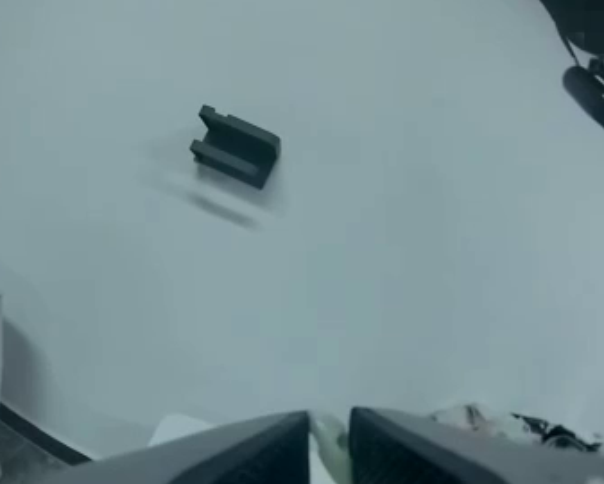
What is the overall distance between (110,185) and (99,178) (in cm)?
3.8

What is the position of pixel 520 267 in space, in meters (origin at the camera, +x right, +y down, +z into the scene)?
(0.649, 0.060, 0.656)

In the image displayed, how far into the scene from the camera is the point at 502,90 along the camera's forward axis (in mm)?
649

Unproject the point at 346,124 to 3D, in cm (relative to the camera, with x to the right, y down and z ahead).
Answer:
(10.3, -28.3, 62.4)

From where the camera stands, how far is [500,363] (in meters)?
0.66

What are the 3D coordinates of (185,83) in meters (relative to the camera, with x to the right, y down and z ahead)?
(-0.283, -0.388, 0.600)

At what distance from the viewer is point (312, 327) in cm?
62.6

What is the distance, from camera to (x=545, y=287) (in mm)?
663

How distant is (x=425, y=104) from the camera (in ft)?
2.08

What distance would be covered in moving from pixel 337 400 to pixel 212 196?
0.60 metres

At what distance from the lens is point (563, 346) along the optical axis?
675mm

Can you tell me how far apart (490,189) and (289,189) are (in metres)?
0.54

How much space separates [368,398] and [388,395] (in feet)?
0.19

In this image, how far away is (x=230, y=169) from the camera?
58.4 cm

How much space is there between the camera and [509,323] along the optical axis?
2.154 ft

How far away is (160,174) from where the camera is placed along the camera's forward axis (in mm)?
603

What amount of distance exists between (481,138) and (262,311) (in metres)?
0.74

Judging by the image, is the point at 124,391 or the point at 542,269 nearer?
the point at 124,391

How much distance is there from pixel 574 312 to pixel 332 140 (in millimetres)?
1023
